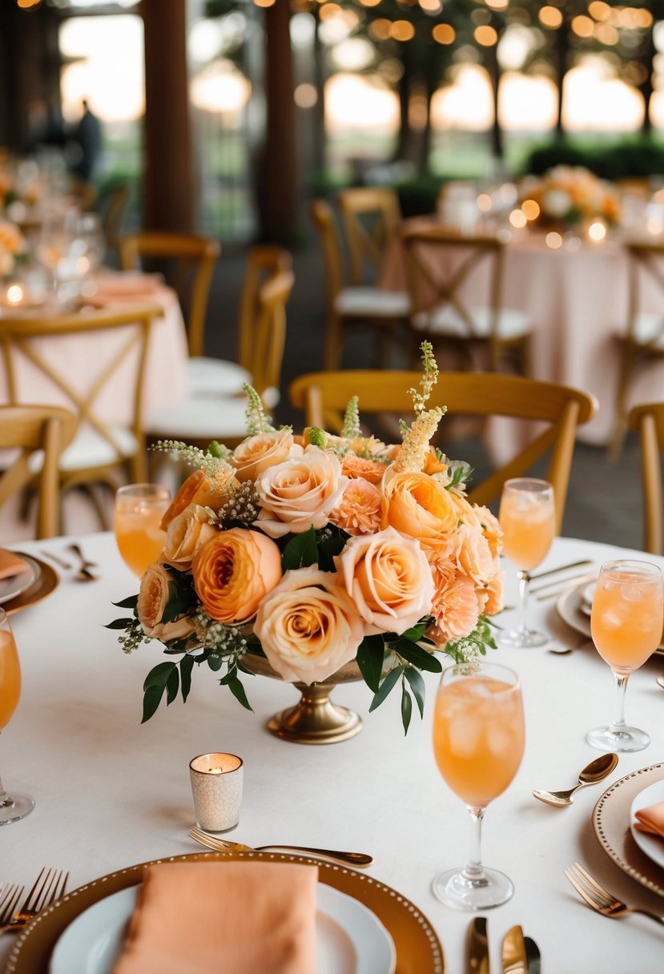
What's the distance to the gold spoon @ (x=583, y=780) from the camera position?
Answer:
1.62 metres
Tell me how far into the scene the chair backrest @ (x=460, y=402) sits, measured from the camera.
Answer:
2.66 metres
